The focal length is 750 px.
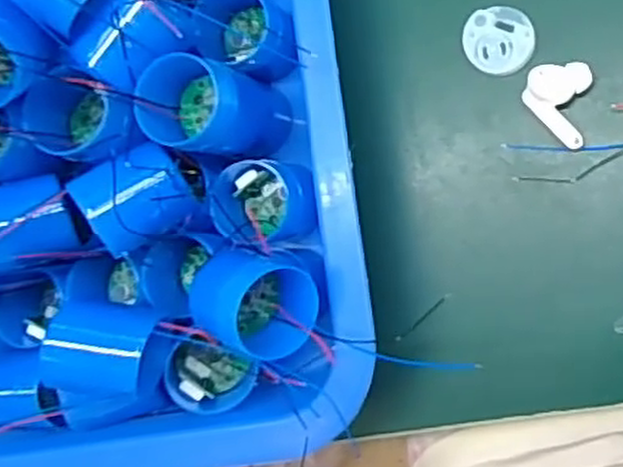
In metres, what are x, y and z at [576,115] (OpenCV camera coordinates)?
(0.094, -0.042, 0.254)

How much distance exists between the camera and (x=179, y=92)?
27.1cm

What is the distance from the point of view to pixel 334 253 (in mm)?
257

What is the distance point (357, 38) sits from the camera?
294 mm

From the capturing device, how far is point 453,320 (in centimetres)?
27.0

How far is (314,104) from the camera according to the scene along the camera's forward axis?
259 millimetres

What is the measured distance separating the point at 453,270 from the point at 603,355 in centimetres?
6.1

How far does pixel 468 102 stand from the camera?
272 mm

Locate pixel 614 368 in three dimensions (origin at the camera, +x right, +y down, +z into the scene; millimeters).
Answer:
(104, 47, 247)

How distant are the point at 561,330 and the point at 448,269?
1.83 inches

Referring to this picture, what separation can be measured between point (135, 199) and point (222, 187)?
2.9cm

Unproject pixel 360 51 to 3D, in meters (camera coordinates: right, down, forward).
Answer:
(0.020, -0.071, 0.294)

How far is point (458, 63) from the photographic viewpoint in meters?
0.272

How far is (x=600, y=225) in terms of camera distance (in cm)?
24.9

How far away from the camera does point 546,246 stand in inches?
10.13
